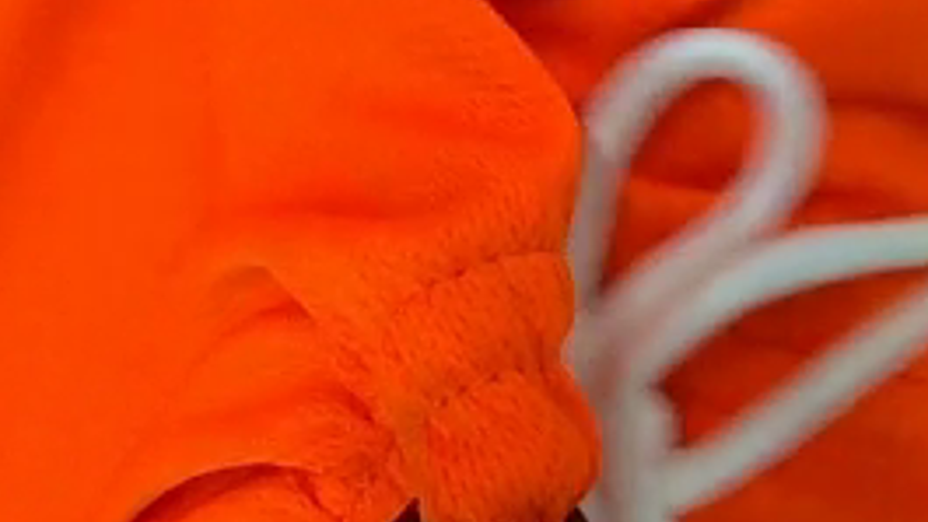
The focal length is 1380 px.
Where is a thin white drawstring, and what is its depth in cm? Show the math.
Location: (751, 257)
Endpoints: (658, 41), (885, 379)
Size in pixels = √((885 − 658)² + (379 − 41)²) = 407 px
Real size ≈ 5.4 cm
Distance = focal length × real size ÷ size in pixels = 1380 × 5.4 ÷ 407 = 18.3 cm
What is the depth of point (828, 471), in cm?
18.8
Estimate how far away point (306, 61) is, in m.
0.165
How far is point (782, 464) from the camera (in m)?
0.188
